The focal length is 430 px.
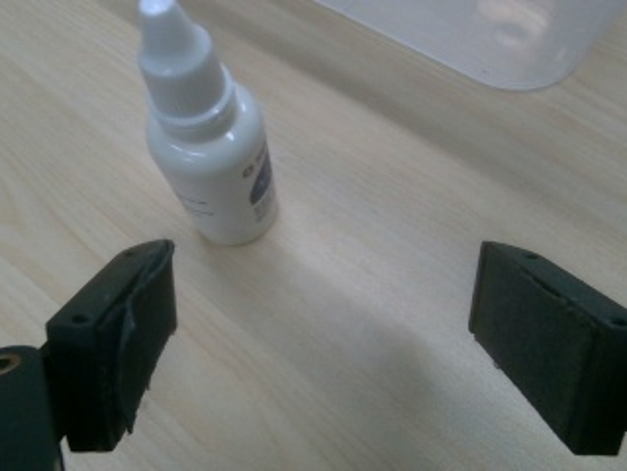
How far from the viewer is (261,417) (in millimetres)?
128

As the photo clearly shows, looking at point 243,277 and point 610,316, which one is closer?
point 610,316

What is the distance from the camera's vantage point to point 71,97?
17.3cm

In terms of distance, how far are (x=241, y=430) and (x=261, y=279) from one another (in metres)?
0.05

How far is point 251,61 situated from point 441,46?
0.08 metres

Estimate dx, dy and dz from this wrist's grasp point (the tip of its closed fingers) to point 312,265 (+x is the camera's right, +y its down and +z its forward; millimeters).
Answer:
(-1, 4, 34)

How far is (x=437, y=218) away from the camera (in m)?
0.15

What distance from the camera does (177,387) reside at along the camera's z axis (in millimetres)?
131

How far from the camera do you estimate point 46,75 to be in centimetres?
17.8

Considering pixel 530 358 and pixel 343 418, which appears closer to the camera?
pixel 530 358

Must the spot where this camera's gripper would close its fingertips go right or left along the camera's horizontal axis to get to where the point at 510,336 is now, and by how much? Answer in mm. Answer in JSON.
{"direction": "right", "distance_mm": 38}

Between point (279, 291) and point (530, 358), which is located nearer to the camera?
point (530, 358)

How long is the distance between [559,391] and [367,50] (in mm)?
151

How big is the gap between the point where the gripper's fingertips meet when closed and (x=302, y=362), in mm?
40

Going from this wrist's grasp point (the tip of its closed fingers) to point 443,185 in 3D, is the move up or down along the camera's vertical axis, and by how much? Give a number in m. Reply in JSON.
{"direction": "up", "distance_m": 0.025}

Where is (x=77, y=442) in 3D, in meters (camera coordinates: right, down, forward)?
(-0.037, 0.033, 0.065)

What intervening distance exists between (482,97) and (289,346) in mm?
123

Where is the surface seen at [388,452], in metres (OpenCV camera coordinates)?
(0.022, 0.063, 0.126)

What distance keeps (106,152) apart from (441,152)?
130 millimetres

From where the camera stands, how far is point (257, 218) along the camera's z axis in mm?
134

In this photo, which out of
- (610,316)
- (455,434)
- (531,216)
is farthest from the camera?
(531,216)

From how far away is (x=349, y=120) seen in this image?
6.63 inches

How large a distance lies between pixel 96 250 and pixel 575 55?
20.3cm

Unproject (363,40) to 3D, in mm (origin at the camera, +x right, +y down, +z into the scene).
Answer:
(21, -84, 184)

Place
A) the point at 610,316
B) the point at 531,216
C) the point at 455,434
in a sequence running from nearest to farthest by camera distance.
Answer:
1. the point at 610,316
2. the point at 455,434
3. the point at 531,216

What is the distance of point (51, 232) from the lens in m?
0.15

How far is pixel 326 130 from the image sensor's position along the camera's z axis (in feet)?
0.55
